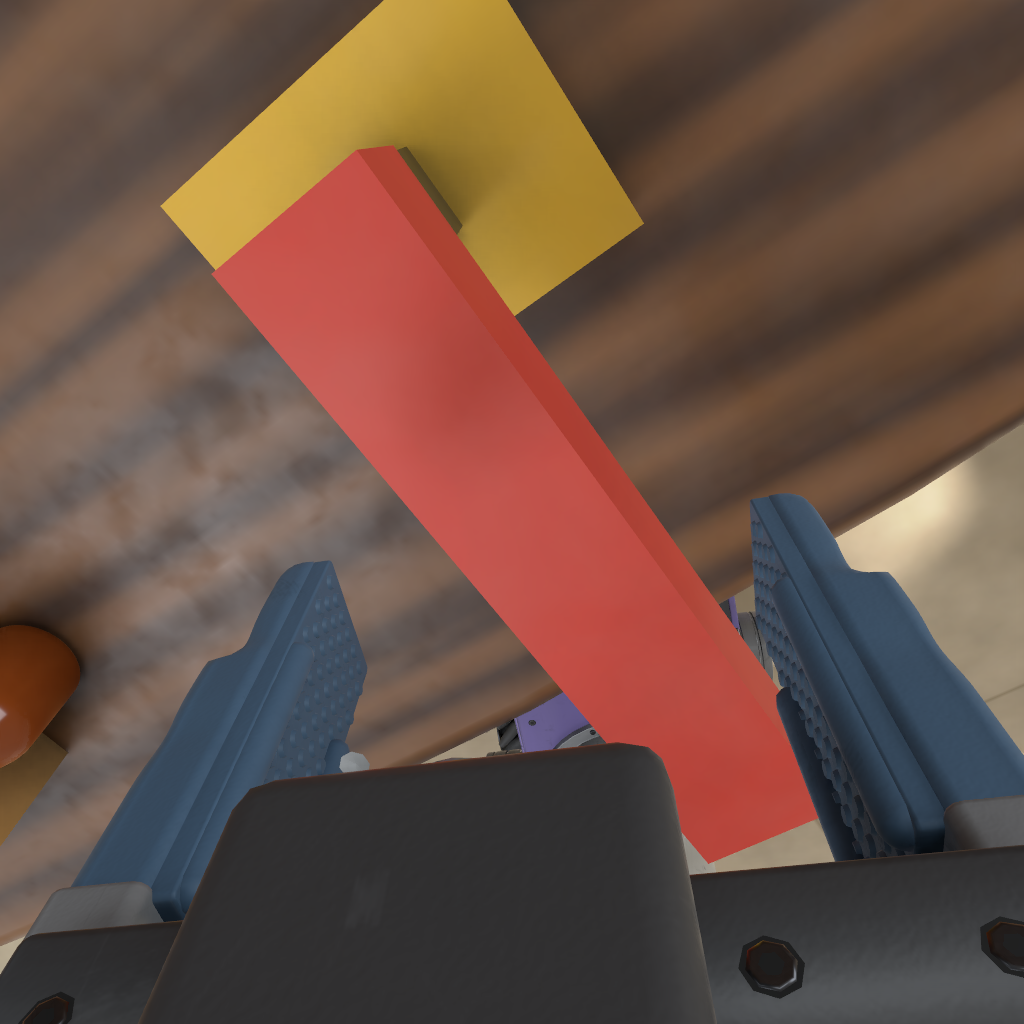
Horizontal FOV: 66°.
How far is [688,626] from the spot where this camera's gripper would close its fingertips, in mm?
71

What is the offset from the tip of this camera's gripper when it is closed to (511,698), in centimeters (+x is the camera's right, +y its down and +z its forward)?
(-0.7, 8.6, 27.1)

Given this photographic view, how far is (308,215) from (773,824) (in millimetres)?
217

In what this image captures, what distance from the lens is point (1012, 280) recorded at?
316mm

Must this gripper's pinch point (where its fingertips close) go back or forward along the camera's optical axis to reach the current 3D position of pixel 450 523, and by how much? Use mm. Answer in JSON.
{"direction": "forward", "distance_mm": 46}

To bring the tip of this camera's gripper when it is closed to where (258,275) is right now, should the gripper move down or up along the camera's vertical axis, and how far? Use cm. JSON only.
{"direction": "up", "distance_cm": 6.9}

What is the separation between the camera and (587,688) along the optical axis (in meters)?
0.23

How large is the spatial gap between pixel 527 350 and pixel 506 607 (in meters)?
0.07

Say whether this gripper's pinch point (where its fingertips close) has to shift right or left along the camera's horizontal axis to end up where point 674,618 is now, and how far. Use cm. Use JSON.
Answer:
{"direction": "right", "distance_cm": 3.7}

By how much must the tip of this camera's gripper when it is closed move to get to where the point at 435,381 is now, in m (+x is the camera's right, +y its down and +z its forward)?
(-0.025, -0.046, 0.030)

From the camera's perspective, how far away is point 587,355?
1.107 ft

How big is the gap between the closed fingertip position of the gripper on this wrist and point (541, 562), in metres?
0.05

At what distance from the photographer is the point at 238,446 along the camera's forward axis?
1.193 ft

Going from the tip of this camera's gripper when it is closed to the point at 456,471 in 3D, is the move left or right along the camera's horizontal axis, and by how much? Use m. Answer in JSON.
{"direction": "left", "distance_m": 0.021}

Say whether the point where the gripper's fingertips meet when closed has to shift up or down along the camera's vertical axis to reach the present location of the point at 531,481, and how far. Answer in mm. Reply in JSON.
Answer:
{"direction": "up", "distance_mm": 23}

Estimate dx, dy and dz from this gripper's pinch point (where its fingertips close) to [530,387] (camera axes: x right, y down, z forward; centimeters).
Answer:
(-0.2, -4.5, 3.0)

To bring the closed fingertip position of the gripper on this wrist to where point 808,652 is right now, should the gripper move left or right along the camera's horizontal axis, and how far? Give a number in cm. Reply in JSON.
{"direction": "right", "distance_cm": 3.4}

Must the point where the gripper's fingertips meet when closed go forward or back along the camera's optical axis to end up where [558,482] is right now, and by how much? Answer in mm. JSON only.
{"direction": "forward", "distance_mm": 39}

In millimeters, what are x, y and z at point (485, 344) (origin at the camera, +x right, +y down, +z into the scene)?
(-6, -39, 183)

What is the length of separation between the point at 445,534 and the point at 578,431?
45mm
